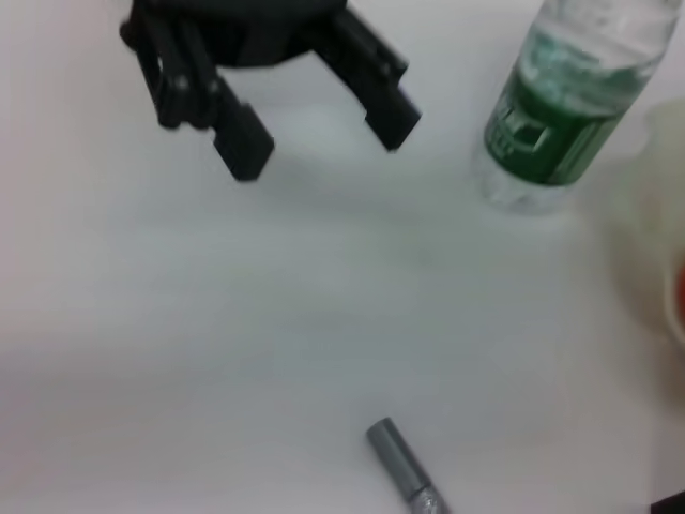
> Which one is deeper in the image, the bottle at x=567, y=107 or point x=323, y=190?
point x=323, y=190
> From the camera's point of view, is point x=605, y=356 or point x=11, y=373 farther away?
point x=605, y=356
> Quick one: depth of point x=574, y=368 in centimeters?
31.9 centimeters
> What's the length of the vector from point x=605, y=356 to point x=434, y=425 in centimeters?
9.9 centimeters
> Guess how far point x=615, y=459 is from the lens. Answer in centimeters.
29.6 centimeters
